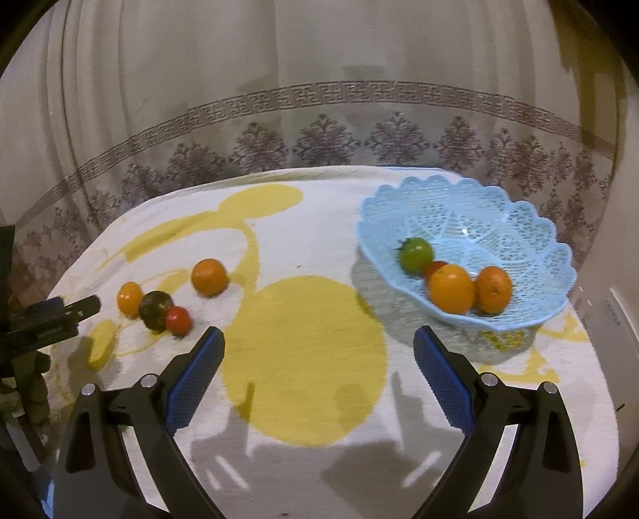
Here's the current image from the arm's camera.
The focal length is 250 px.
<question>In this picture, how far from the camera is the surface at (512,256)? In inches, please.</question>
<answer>8.1</answer>
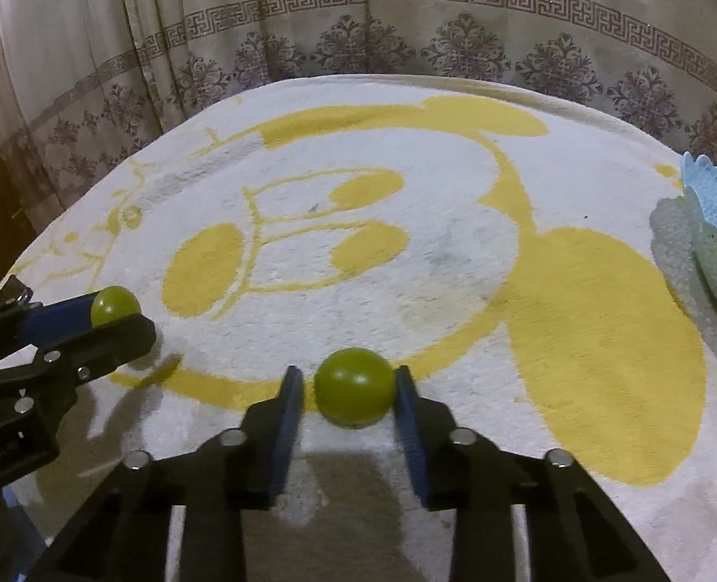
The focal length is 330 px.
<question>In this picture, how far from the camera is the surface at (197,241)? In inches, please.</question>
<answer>7.9</answer>
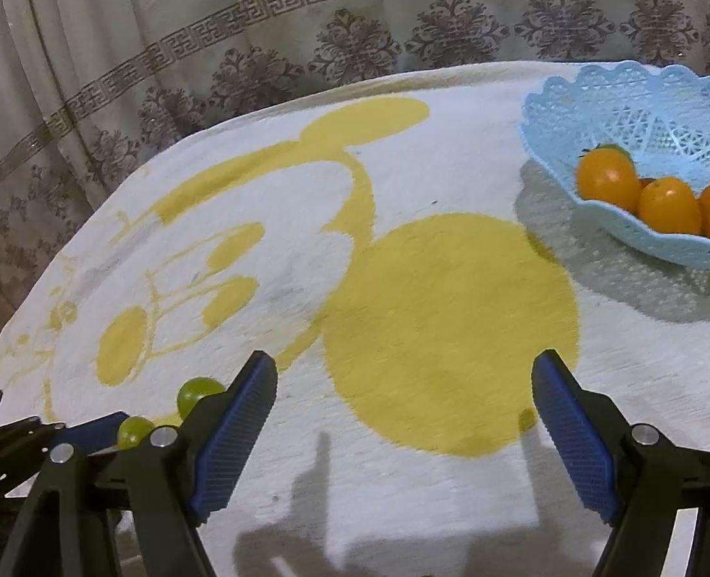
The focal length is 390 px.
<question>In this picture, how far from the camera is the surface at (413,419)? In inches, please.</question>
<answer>6.5</answer>
